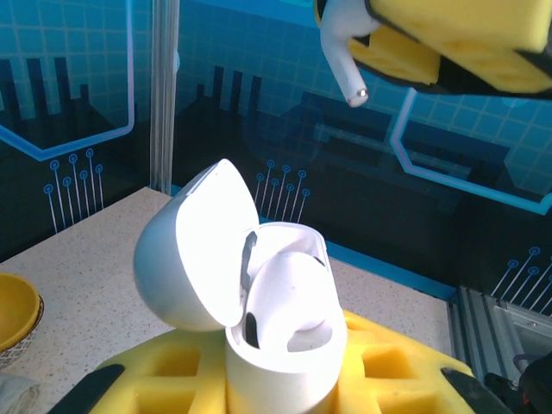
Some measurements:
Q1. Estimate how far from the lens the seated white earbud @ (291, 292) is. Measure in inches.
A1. 2.2 inches or so.

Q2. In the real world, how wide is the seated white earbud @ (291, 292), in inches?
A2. 0.6 inches

